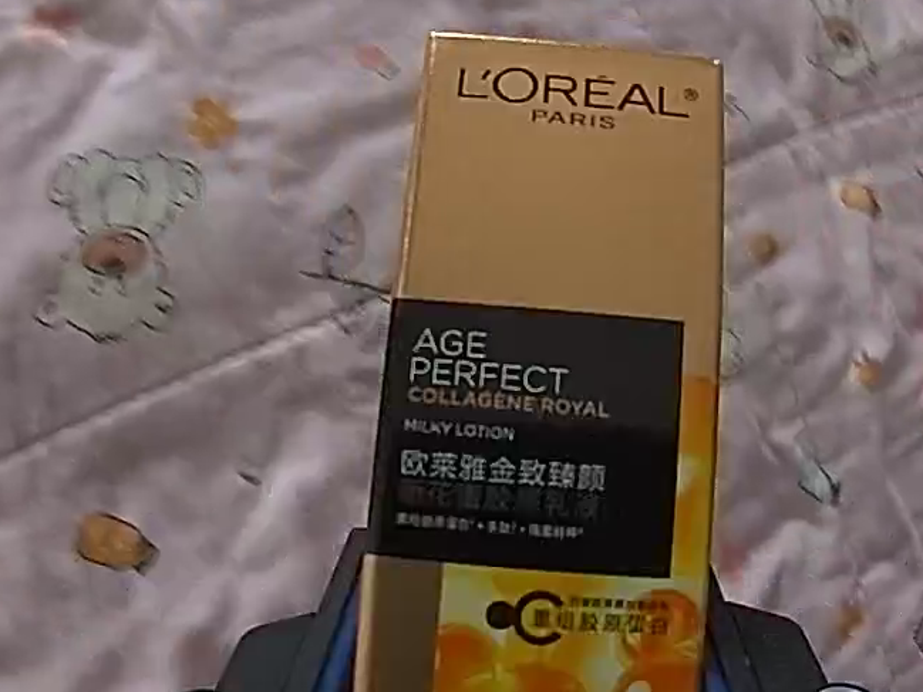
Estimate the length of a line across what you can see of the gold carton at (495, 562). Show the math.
Real span ≈ 3.4 cm
Edges: (372, 553), (706, 580)
Span in the image = √((706 − 372)² + (580 − 553)²) = 335 px
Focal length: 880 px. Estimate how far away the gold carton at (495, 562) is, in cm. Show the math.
Distance from the camera = focal length × real span ÷ span in the image = 880 × 3.4 ÷ 335 = 8.9 cm
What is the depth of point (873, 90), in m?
0.370
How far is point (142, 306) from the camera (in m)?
0.234
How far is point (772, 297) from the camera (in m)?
0.326
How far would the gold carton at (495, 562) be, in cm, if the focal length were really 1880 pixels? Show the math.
Distance from the camera = focal length × real span ÷ span in the image = 1880 × 3.4 ÷ 335 = 19.1 cm
